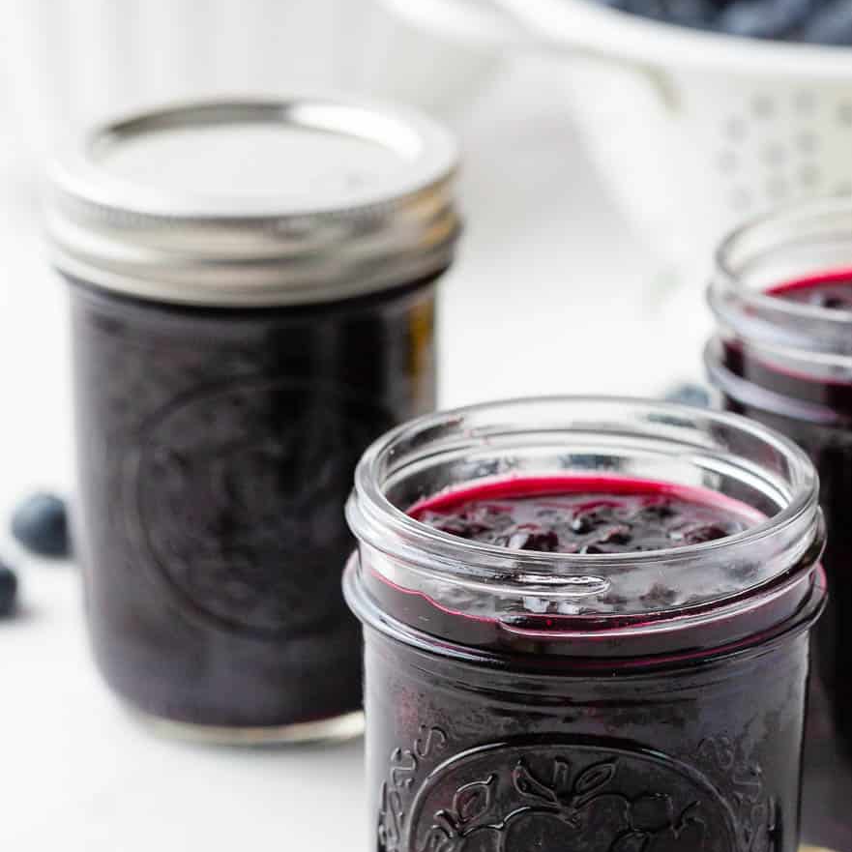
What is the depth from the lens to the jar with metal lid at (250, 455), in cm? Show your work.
Edges: (254, 100), (254, 741)
Actual size across the view ≈ 11.0 cm
Apparent size = 741 - 100 = 641 px
Focal length ≈ 4490 px
Distance from the camera = focal length * actual size / apparent size = 4490 * 11.0 / 641 = 77.1 cm
